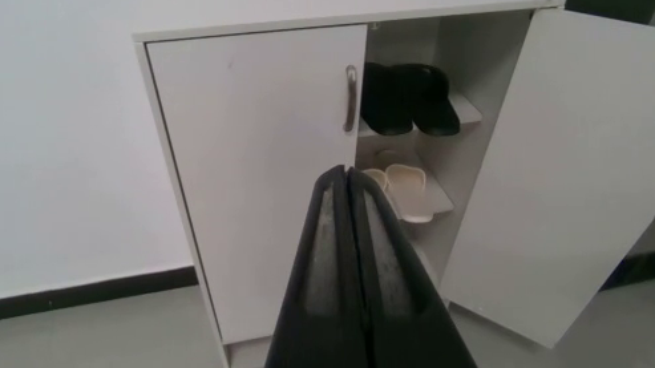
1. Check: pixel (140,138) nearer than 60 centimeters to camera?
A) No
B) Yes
A
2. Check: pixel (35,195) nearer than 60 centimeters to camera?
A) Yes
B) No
B
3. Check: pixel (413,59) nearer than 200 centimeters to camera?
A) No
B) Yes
B
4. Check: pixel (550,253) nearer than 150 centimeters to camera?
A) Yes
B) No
A
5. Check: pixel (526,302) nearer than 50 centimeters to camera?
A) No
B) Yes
A
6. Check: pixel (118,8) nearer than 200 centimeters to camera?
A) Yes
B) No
A
